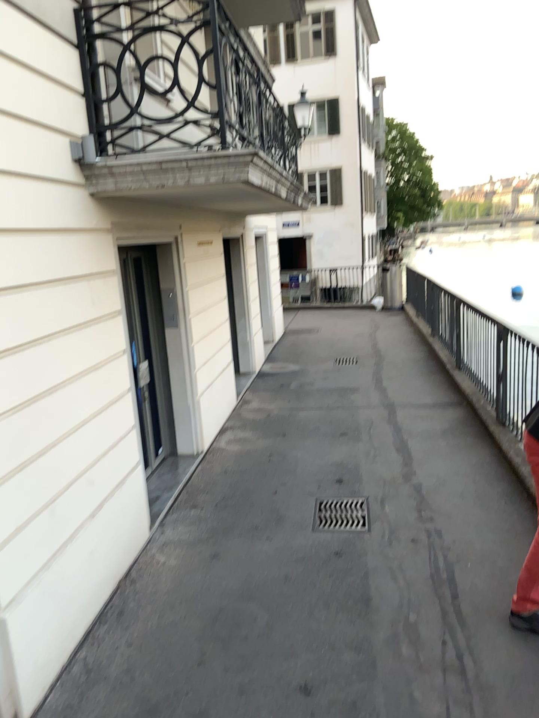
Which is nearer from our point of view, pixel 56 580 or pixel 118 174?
pixel 56 580

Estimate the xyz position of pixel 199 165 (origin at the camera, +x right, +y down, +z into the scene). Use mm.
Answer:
(-434, -1167, 3646)

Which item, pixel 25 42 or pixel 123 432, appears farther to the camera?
pixel 123 432

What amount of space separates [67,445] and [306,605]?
1631mm

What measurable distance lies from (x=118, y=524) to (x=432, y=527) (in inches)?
85.4

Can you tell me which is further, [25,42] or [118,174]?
[118,174]

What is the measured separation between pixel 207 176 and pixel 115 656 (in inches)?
109

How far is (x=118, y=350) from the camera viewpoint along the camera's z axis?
13.3ft

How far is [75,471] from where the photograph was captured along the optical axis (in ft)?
11.0

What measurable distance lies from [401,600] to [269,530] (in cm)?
121

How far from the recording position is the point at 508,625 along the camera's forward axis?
3.14 metres

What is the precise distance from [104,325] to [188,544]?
165 centimetres

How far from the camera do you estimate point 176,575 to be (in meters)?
3.86

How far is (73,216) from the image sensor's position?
345cm

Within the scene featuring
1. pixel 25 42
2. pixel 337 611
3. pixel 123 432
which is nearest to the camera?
pixel 25 42

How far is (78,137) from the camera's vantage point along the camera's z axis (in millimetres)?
3570

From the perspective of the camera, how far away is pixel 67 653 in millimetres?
3121

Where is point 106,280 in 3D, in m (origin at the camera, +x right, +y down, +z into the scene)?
(-1.08, -0.50, 3.95)

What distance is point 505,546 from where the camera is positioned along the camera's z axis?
3.94 metres

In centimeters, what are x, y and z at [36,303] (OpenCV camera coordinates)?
(-117, -27, 299)

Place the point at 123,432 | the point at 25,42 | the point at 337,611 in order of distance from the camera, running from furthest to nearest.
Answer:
1. the point at 123,432
2. the point at 337,611
3. the point at 25,42

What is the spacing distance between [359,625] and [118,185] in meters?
2.90

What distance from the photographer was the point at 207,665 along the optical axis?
3021 mm
